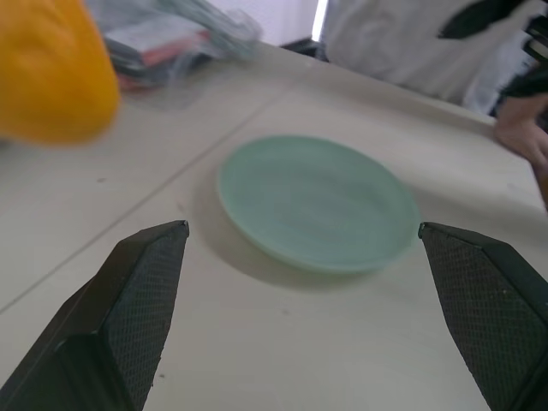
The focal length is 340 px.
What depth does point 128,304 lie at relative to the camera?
6.4 centimetres

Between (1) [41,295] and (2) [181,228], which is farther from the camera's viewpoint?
(1) [41,295]

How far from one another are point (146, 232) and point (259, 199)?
235 millimetres

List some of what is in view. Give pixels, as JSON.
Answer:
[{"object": "fruit", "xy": [50, 73]}, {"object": "plate", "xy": [317, 200]}]

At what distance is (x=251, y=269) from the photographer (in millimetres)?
264

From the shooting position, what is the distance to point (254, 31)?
24.68 inches

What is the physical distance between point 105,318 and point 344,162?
14.23 inches

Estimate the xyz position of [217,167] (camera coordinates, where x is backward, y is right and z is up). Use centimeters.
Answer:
(-35.9, -6.2, 4.2)

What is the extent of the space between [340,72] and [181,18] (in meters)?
0.33

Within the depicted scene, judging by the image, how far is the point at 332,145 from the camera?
406 millimetres

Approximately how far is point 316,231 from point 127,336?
24.7 centimetres

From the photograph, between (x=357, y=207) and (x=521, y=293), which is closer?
(x=521, y=293)

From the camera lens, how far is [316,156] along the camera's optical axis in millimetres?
396

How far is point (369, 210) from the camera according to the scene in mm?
343

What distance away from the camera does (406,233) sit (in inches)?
12.13

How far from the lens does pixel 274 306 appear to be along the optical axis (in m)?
0.24

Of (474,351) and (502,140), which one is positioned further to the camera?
(502,140)

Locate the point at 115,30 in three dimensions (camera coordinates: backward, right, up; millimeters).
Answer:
(-430, -207, 228)
